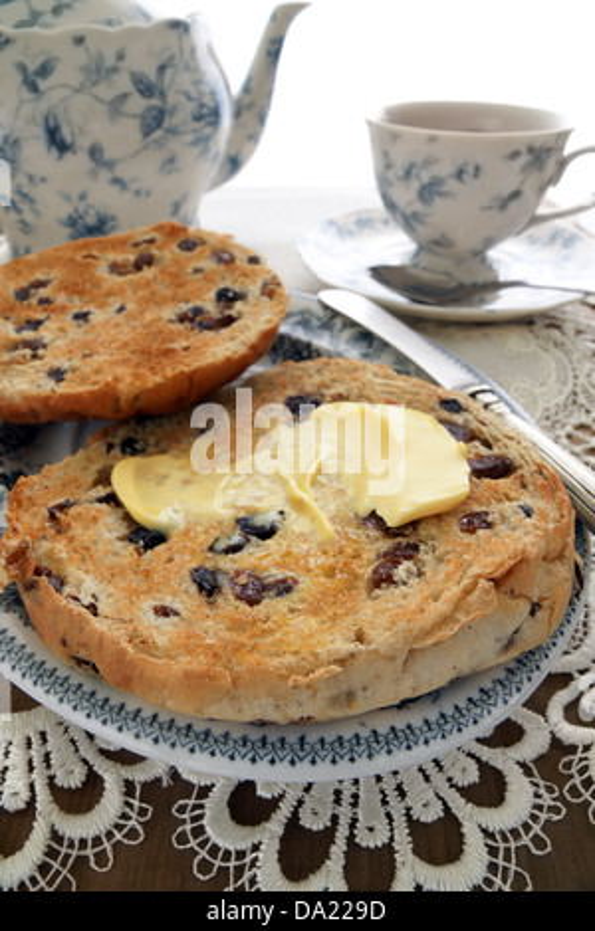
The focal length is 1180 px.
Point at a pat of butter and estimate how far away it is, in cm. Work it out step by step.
Location: (298, 470)
Endpoints: (119, 494), (465, 454)
Apparent span = sqrt((465 - 119)**2 + (494 - 454)**2) = 348 px
Real span ~ 6.2 cm
Depth = focal length * real span / apparent span = 1180 * 6.2 / 348 = 21.0 cm
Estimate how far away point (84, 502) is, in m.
0.21
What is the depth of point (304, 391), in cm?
24.0
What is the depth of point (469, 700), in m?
0.18
